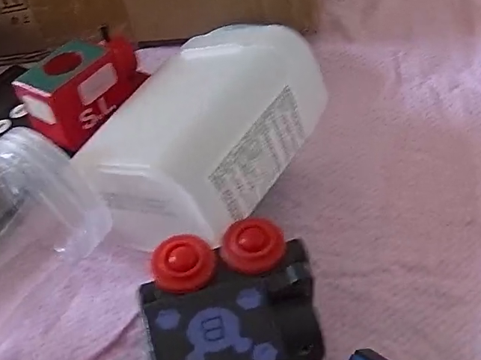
Input: Before I go further, how long is the white plastic container at column 188, row 156, in centimetres?
Output: 9.9 cm
Input: What is the distance between the camera and the pink cloth at column 450, row 196, in centimetres?
Output: 19.2 cm
